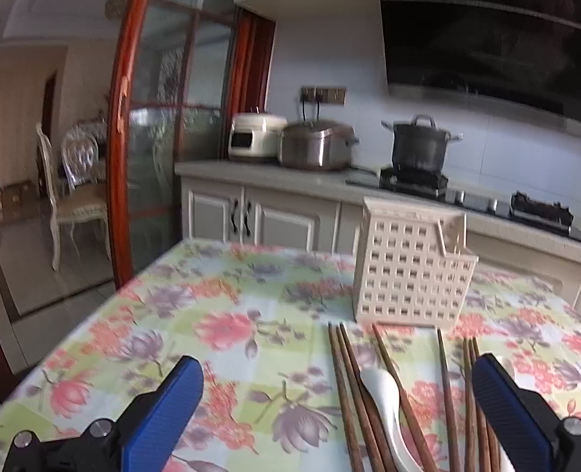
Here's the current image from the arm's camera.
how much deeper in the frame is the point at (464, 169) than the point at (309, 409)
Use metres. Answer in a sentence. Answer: With the point at (309, 409) set to zero depth, the point at (464, 169) sits at 0.97 m.
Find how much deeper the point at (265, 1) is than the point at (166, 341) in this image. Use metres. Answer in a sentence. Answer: In this image, the point at (265, 1) is behind the point at (166, 341) by roughly 0.96 m.
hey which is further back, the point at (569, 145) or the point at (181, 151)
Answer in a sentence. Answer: Between the point at (181, 151) and the point at (569, 145), the one that lies farther from the camera is the point at (181, 151).
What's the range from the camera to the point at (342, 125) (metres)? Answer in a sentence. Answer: The point at (342, 125) has a depth from the camera of 1.28 m.
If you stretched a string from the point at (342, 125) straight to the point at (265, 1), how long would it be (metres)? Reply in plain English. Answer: Straight-line distance, the point at (342, 125) to the point at (265, 1): 0.78 m.
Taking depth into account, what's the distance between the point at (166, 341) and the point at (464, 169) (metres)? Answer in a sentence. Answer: A string stretched from the point at (166, 341) to the point at (464, 169) would measure 1.31 m.
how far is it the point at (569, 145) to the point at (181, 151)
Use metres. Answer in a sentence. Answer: The 3D distance between the point at (569, 145) and the point at (181, 151) comes to 1.78 m.
